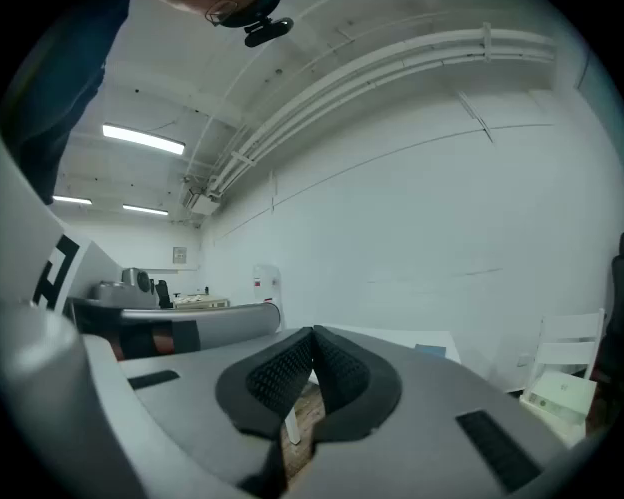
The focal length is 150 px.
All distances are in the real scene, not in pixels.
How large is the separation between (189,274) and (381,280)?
5.562 meters

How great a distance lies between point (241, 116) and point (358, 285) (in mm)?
2628

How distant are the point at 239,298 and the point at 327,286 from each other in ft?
6.100

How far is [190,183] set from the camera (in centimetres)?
263.3

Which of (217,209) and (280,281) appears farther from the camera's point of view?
(217,209)

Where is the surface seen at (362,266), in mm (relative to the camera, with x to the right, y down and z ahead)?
(426, 143, 1234)

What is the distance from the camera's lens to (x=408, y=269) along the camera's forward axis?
1008mm

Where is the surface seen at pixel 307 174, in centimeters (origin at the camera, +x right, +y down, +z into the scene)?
(-5.3, -90.2, 170.6)

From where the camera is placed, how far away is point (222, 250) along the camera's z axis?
3.114 metres

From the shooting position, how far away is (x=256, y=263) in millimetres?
2209

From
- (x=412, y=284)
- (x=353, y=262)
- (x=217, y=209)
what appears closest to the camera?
(x=412, y=284)

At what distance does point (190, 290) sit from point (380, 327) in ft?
18.097

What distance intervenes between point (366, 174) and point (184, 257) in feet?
18.529

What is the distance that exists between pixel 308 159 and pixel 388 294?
172.6cm

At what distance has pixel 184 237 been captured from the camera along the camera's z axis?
4217 millimetres

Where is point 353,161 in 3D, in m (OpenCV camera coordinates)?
(0.409, -0.868, 1.342)

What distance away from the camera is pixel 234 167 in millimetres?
2139

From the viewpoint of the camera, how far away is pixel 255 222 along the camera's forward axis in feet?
7.591

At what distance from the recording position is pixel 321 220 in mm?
1530

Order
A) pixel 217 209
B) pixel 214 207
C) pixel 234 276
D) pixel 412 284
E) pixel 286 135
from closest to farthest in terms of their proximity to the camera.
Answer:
pixel 412 284, pixel 286 135, pixel 234 276, pixel 214 207, pixel 217 209

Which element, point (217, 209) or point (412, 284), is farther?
point (217, 209)

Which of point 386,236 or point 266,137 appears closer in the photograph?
point 386,236

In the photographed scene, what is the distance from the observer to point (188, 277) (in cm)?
412.5
